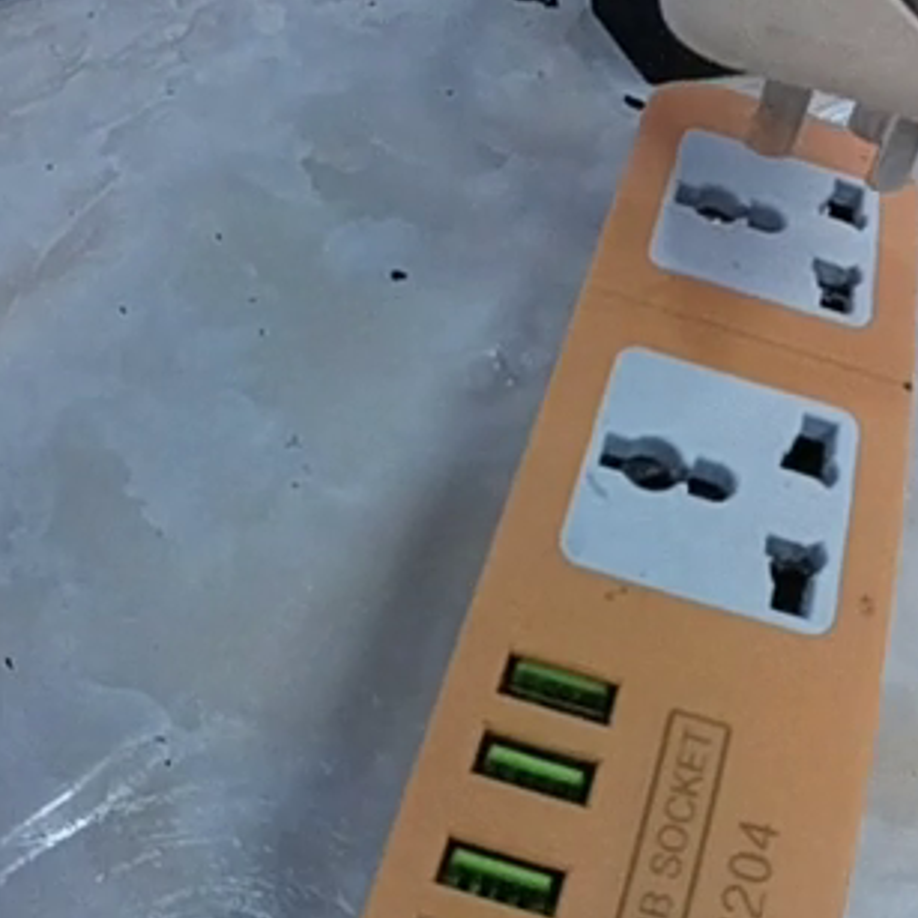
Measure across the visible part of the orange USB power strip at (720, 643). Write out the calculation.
True span ~ 4.7 cm
Edges: (488, 566), (877, 695)
Span in the image = sqrt((877 - 488)**2 + (695 - 566)**2) = 410 px
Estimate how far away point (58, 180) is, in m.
0.192
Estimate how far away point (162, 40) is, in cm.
21.9
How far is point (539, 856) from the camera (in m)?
0.103
